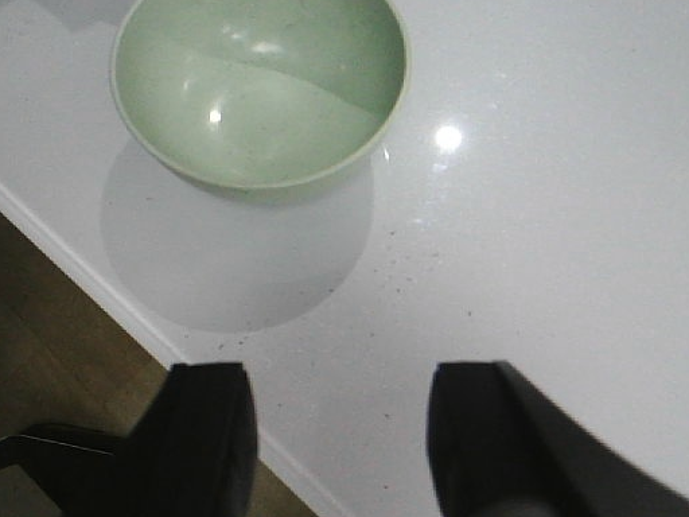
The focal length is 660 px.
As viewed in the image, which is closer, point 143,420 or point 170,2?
point 143,420

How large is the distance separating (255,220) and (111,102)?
11.0 cm

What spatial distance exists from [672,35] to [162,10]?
274 mm

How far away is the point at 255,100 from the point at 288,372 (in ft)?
0.459

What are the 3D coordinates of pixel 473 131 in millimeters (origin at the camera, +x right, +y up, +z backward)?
(68, 67, -346)

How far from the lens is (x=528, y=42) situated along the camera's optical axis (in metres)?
0.368

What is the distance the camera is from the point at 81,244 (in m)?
0.324

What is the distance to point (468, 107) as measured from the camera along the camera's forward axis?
351mm

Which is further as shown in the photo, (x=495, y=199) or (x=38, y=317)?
(x=38, y=317)

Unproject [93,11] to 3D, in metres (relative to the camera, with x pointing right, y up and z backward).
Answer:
(-0.147, 0.145, -0.383)

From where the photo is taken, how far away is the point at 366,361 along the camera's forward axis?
299mm

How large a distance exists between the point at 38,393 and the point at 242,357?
83.1 cm

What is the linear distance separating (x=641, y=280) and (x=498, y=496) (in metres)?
0.259

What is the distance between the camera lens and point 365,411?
29.1cm

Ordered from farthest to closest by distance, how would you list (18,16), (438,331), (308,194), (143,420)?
(18,16), (438,331), (308,194), (143,420)

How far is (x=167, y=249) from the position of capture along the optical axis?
1.058 ft

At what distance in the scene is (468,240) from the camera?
32.1 cm

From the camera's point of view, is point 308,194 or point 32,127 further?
point 32,127

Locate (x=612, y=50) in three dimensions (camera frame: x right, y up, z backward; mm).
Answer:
(148, 115, -364)

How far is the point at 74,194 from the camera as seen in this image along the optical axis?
1.100 feet

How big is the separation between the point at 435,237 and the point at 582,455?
0.790 feet

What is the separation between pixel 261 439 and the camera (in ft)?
0.941

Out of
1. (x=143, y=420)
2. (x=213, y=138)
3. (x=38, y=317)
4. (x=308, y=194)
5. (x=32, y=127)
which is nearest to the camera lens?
(x=143, y=420)
